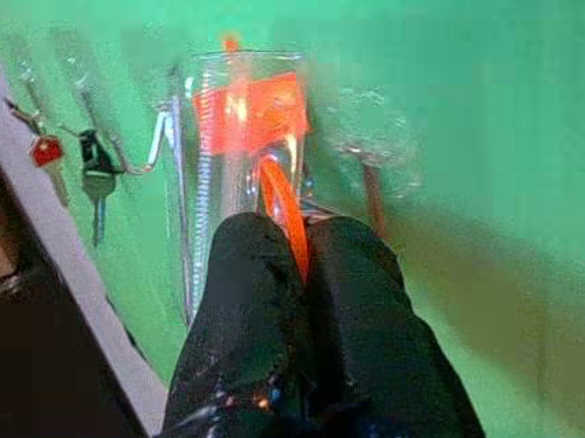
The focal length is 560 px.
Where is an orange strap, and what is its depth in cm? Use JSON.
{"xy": [274, 184], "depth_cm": 11.4}
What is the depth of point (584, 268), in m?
0.098
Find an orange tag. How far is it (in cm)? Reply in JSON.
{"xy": [244, 118], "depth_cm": 11.7}
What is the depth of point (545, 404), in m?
0.123
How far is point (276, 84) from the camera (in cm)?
11.8
